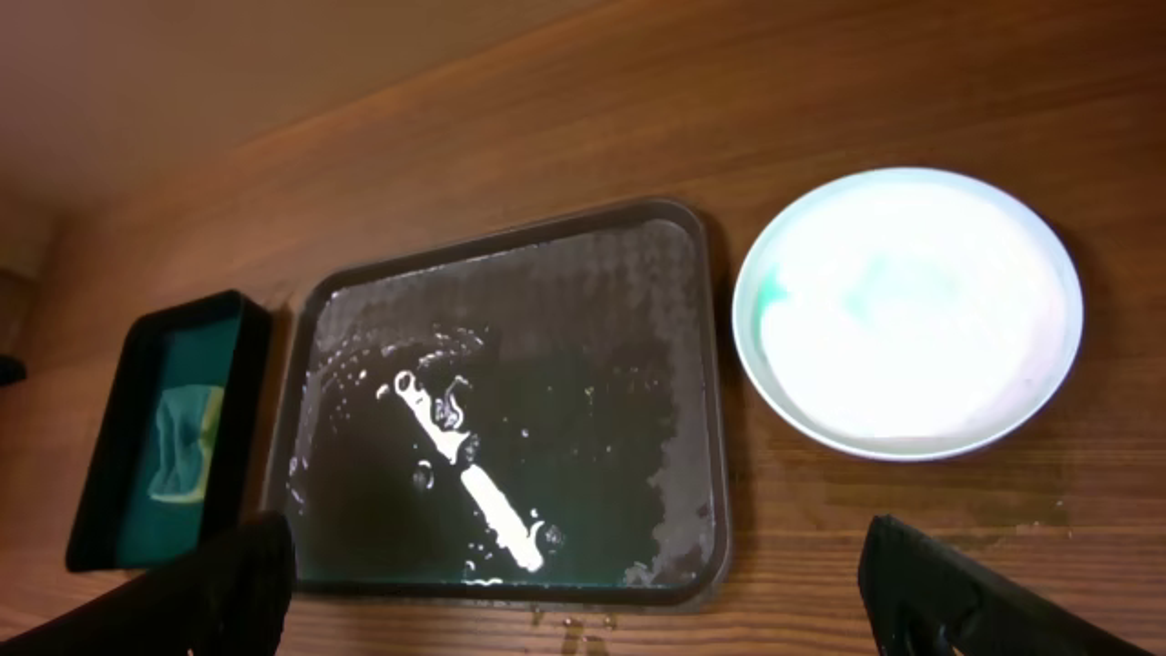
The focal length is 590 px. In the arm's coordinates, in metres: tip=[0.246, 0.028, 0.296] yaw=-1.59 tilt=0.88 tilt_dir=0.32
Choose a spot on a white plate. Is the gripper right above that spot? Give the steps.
White plate: pixel (908, 292)
Spot straight below the gripper: (764, 560)
Offset right in the image ≈ 0.105 m
Offset up in the image ≈ 0.160 m
Image right, in the arm's axes = (cos(yaw), sin(yaw)) = (cos(-1.59), sin(-1.59)) = (-0.019, -1.000)
Image up, in the arm's axes = (-sin(yaw), cos(yaw)) = (1.000, -0.019)
Move = offset right × image right + offset up × image up = 0.105 × (-0.019, -1.000) + 0.160 × (1.000, -0.019) = (0.158, -0.108) m
New position = tip + move = (0.246, 0.028) + (0.158, -0.108) = (0.404, -0.080) m
Length of the move = √(0.158² + (-0.108)²) = 0.191 m
Lined up (within 0.02 m)? 0.191 ≥ 0.02, so no
